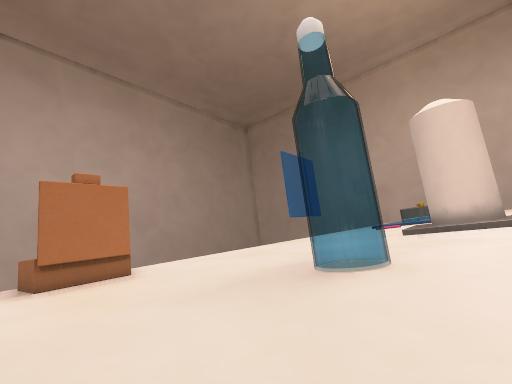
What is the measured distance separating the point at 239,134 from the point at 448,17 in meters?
3.38

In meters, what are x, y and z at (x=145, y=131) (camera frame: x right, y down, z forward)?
(-1.486, -0.814, 3.404)

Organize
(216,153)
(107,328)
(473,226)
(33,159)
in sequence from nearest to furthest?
(107,328) → (473,226) → (33,159) → (216,153)

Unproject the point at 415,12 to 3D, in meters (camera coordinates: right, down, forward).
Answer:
(1.743, -1.961, 2.766)

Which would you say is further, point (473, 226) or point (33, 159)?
point (33, 159)

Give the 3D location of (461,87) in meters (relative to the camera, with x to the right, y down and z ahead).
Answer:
(2.454, -1.248, 3.023)

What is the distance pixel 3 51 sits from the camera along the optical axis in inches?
95.08

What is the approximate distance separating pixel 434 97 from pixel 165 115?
3.61m

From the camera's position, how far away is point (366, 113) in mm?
3699

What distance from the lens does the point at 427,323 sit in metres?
0.11

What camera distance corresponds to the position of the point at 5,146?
90.22 inches

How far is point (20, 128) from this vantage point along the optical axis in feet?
7.87

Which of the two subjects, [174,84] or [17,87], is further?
[174,84]

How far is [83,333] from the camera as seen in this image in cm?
15.1

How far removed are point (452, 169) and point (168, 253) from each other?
10.686ft

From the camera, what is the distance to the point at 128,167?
3127 mm

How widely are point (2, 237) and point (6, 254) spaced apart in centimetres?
14.9

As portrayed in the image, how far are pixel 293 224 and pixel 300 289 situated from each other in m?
4.24

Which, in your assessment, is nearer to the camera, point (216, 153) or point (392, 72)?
point (392, 72)

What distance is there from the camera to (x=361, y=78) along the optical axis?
12.377 ft

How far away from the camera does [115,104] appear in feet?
10.36

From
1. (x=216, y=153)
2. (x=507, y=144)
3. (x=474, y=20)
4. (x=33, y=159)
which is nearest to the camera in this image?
(x=33, y=159)

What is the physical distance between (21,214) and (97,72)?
1.84 metres
